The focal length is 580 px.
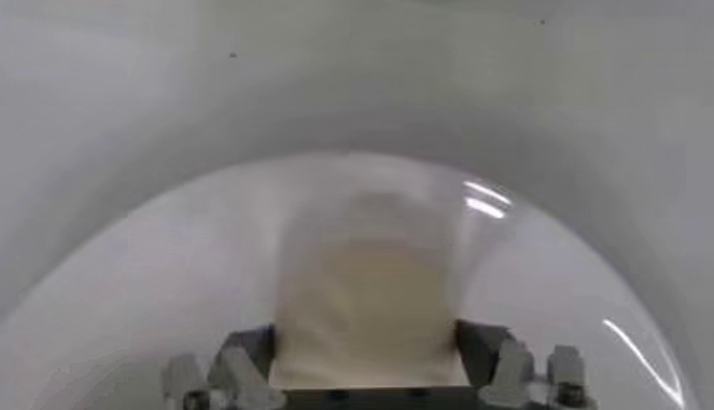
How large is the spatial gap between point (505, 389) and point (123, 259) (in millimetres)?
149

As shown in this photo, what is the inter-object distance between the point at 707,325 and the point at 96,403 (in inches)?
11.13

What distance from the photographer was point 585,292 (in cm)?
25.2

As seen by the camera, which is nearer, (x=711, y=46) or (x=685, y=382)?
(x=685, y=382)

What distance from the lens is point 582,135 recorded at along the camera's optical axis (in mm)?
286

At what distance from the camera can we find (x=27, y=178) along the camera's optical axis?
24.0cm

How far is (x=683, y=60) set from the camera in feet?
0.99

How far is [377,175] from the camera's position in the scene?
241mm

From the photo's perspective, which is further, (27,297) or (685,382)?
(685,382)

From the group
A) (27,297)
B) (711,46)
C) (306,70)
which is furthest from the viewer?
(711,46)

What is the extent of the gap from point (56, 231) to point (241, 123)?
0.09 metres

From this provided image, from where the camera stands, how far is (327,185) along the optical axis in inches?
9.37

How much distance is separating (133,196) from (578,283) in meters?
0.20

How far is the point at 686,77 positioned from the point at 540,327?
15.7 centimetres

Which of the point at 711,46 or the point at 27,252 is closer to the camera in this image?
the point at 27,252

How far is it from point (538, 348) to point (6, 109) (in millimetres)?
253

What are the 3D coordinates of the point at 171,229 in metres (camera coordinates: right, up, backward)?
(-0.073, -0.010, -0.226)

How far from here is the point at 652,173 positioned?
0.948ft

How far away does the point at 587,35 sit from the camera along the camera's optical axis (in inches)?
11.57

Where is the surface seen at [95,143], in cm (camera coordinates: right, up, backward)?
(-11.3, 2.6, -24.6)

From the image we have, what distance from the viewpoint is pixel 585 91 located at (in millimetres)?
289

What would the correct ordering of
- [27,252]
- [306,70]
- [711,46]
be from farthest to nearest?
1. [711,46]
2. [306,70]
3. [27,252]

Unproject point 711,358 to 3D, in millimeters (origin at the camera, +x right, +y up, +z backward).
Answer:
(174, -76, -280)
